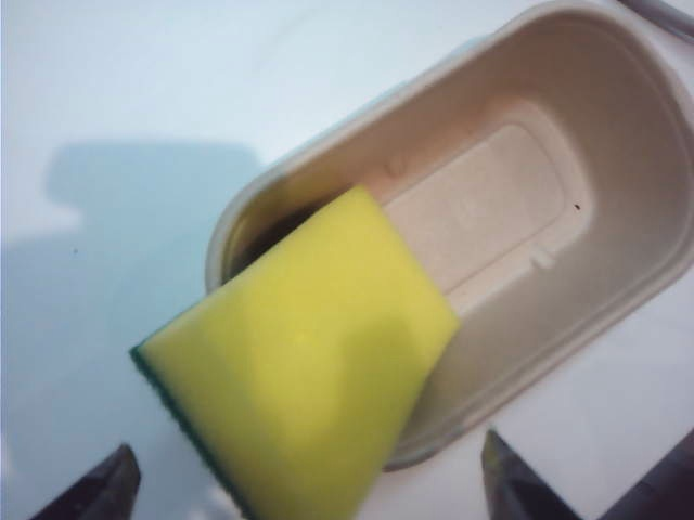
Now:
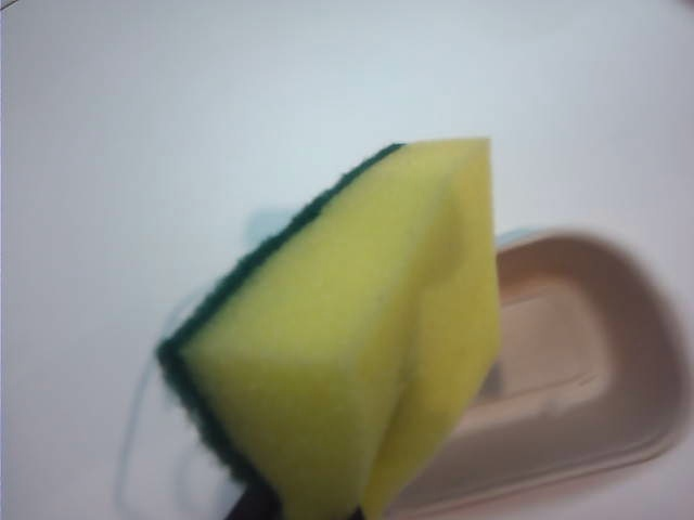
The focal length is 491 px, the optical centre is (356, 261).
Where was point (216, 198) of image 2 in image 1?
out of view
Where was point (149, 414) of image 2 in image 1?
out of view
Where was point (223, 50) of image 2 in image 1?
out of view
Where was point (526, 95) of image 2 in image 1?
out of view
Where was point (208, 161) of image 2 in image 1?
out of view
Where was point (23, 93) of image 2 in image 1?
out of view
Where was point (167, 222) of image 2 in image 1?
out of view
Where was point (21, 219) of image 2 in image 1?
out of view
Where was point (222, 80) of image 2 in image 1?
out of view
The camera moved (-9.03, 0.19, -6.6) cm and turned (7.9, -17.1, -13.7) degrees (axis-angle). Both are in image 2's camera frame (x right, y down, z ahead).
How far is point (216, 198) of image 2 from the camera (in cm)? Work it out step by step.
Same point in image 1: out of view, so can't triangulate
Depth ≈ 31.3 cm
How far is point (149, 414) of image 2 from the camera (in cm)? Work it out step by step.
Same point in image 1: out of view, so can't triangulate
Depth ≈ 30.9 cm
